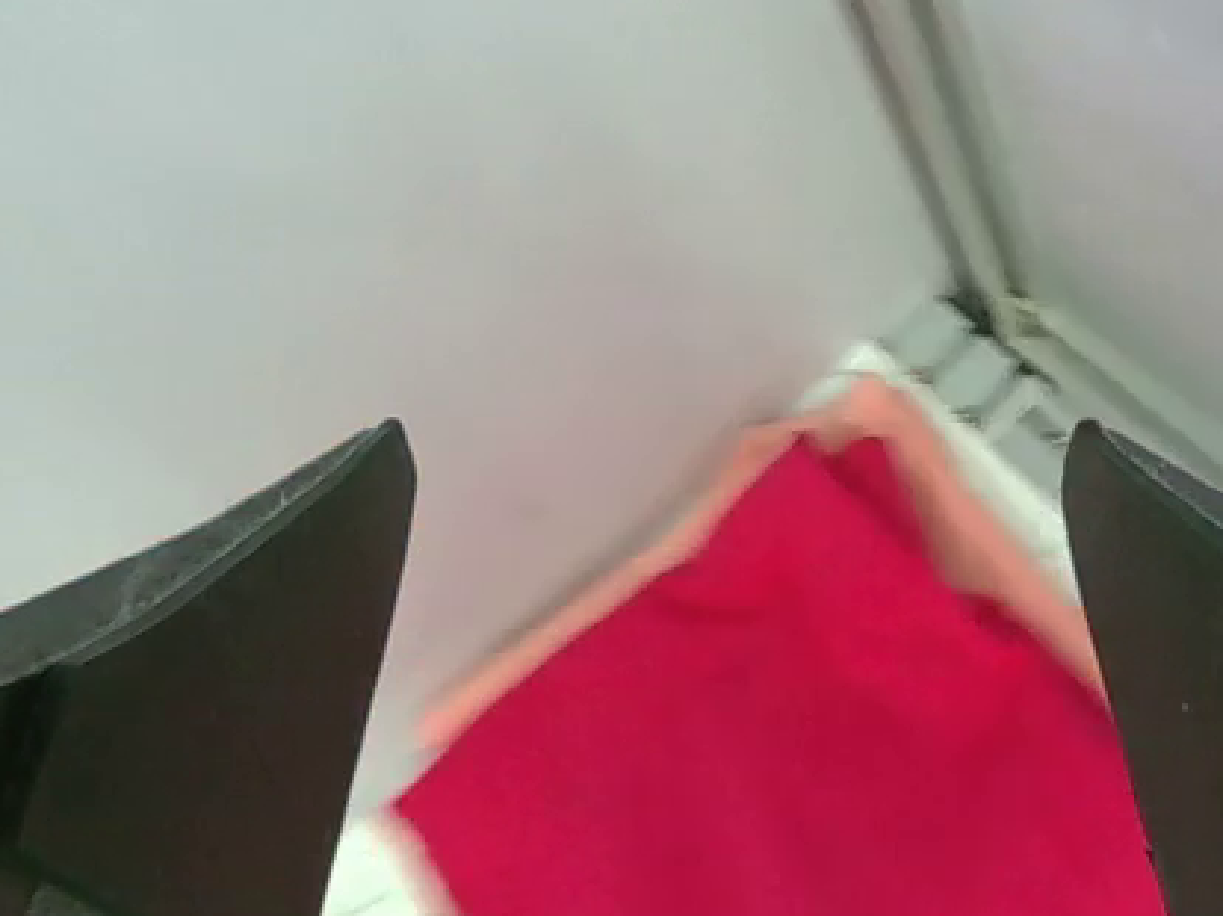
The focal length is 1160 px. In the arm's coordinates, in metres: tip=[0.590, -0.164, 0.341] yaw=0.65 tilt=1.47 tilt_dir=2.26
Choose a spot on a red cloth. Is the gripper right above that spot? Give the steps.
Red cloth: at (804, 778)
Spot straight below the gripper: (1055, 828)
Error right in the picture: about -0.086 m
Error up in the picture: about 0.023 m
Picture right, in the arm's axes = (cos(yaw), sin(yaw)) = (cos(0.65), sin(0.65)) = (0.796, 0.605)
Picture up, in the arm's axes = (-sin(yaw), cos(yaw)) = (-0.605, 0.796)
Move = error right * picture right + error up * picture up = -0.086 * (0.796, 0.605) + 0.023 * (-0.605, 0.796) = (-0.082, -0.034) m
New position = tip + move = (0.590, -0.164) + (-0.082, -0.034) = (0.508, -0.198) m
Length of the move = sqrt((-0.082)^2 + (-0.034)^2) = 0.089 m
Lined up (within 0.02 m)? 0.089 >= 0.02, so no
